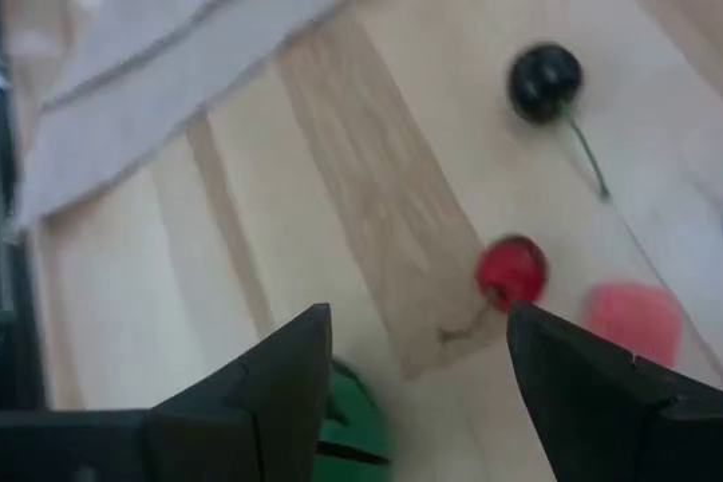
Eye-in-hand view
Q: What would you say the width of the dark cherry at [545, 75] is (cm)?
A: 2.3 cm.
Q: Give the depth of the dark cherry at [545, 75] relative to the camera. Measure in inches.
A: 5.5 in.
